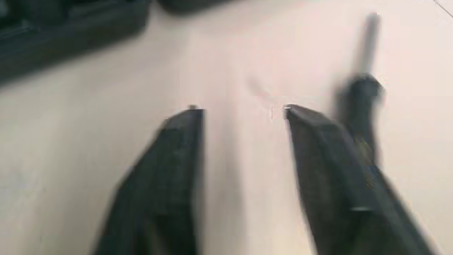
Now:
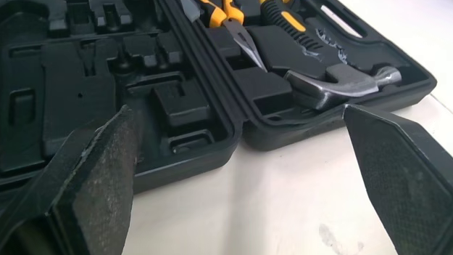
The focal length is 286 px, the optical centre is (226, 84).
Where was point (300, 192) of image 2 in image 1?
[227, 50]
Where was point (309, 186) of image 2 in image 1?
[236, 43]
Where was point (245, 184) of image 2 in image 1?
[168, 49]
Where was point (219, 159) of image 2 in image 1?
[129, 22]
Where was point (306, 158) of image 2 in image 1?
[235, 17]
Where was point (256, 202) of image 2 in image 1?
[180, 63]
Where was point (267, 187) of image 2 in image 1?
[191, 48]
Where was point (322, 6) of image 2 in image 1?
out of view
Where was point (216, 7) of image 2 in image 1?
out of view
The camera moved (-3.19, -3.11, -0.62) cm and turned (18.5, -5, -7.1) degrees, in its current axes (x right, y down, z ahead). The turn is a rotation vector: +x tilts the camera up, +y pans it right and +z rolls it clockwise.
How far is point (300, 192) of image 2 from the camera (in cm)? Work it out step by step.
Same point in image 1: (227, 50)
Lens distortion: small
Without the rotation = (227, 50) rotated by (-18.5, 5, 7.1) degrees = (251, 145)
Disparity in x = 251 - 300 = -49 px
Pixels from centre = 251 - 226 = 25 px
Depth = (focal length · move right - pixels from centre · move ahead) / disparity = (286 · (-3.19) - 25 · (-0.62)) / (-49) = (-912.34 - (-15.5)) / (-49) = -896.84 / (-49) = 18.3 cm
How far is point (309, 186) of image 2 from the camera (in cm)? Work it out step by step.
Same point in image 1: (236, 43)
Lens distortion: small
Without the rotation = (236, 43) rotated by (-18.5, 5, 7.1) degrees = (261, 139)
Disparity in x = 261 - 309 = -48 px
Pixels from centre = 261 - 226 = 35 px
Depth = (focal length · move right - pixels from centre · move ahead) / disparity = (286 · (-3.19) - 35 · (-0.62)) / (-48) = (-912.34 - (-21.7)) / (-48) = -890.64 / (-48) = 18.6 cm
